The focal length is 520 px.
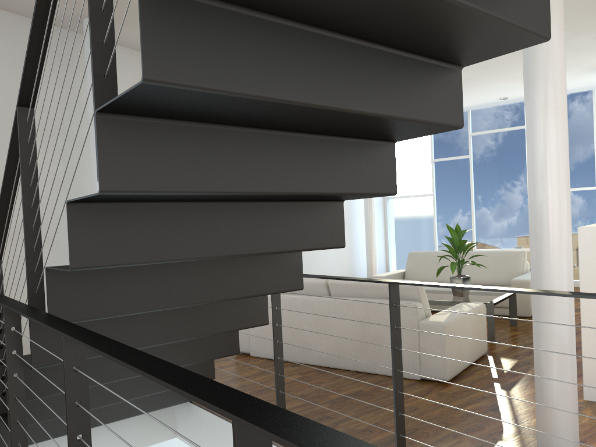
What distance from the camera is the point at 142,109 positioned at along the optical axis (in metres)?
1.04

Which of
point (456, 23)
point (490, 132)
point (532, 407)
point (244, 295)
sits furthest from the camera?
point (490, 132)

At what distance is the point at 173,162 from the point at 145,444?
2.24 metres

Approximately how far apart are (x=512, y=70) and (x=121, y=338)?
16.2ft

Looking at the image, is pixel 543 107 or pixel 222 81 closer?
pixel 222 81

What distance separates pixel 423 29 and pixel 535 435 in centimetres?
178

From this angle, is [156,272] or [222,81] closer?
[222,81]

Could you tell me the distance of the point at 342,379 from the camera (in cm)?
303

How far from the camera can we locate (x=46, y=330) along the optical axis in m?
1.66

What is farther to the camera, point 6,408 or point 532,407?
point 532,407

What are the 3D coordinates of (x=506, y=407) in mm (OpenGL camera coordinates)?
(999, -815, -2471)

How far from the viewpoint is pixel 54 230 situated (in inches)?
142

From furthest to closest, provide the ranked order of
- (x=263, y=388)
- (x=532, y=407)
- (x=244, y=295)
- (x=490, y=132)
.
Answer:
(x=490, y=132), (x=263, y=388), (x=532, y=407), (x=244, y=295)

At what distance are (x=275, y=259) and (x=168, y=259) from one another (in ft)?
1.94

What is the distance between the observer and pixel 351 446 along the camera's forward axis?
0.47 meters

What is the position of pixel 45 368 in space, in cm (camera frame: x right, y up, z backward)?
(-92, -48, -188)

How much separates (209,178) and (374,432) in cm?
153

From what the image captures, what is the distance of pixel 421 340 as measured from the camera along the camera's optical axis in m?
2.92

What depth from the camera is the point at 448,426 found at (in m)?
2.27

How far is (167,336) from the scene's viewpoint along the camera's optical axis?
192 cm

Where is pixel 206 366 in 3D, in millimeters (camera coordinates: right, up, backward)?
(-455, -643, -2564)

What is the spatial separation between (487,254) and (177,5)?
501cm

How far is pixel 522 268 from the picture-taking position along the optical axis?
16.8ft
